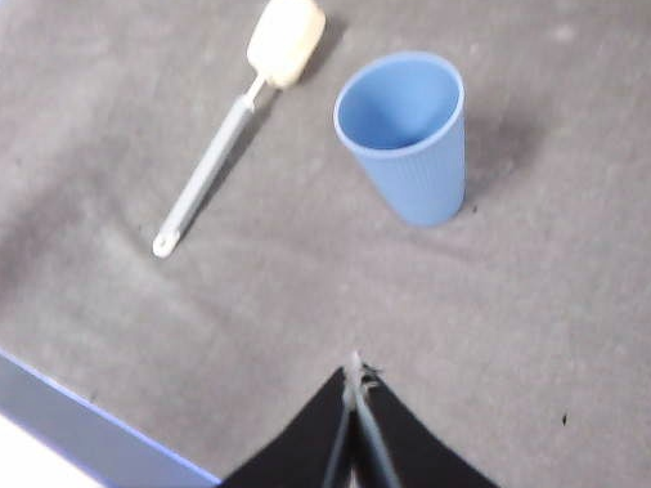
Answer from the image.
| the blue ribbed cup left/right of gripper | Right. |
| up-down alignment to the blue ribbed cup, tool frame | Up: 0.029 m. |
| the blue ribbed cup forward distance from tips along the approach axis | 0.308 m. |
